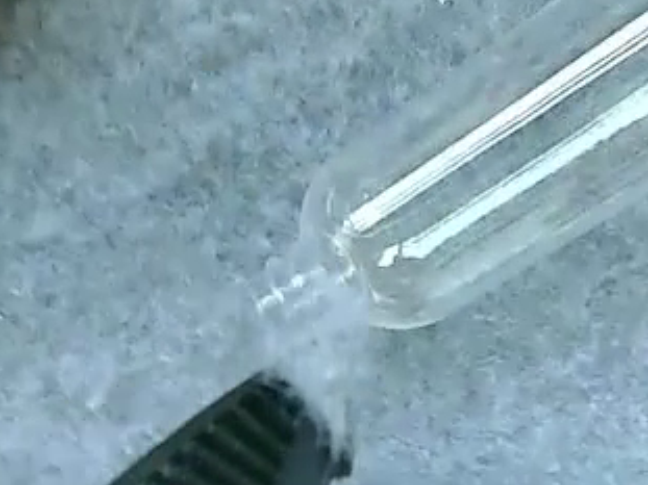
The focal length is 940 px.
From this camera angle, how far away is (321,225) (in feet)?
0.711

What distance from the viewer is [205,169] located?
21.8 cm

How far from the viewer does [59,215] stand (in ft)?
0.752

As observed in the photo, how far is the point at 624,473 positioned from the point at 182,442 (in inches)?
5.70

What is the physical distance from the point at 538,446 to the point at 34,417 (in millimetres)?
128

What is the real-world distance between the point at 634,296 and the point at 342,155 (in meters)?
0.073

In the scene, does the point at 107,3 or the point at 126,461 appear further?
the point at 126,461

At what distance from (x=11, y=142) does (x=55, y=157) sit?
11 millimetres

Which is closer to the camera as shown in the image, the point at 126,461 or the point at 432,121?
the point at 432,121

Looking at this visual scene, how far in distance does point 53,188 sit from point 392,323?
86 mm

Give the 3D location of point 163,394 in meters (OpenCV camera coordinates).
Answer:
(-0.040, 0.038, 0.239)

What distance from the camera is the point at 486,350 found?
0.218 metres

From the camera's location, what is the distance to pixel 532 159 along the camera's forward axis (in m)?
0.202

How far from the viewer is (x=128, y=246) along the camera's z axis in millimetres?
228

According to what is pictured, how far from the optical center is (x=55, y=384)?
244 mm

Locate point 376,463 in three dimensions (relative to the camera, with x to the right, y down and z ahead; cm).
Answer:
(1.3, 5.4, 23.3)

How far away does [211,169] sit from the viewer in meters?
0.218

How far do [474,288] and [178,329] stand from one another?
0.239 ft

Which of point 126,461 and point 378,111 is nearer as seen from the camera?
point 378,111

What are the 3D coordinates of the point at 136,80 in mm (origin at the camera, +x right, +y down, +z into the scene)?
(-42, -37, 215)

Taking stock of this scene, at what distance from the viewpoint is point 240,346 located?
230 millimetres
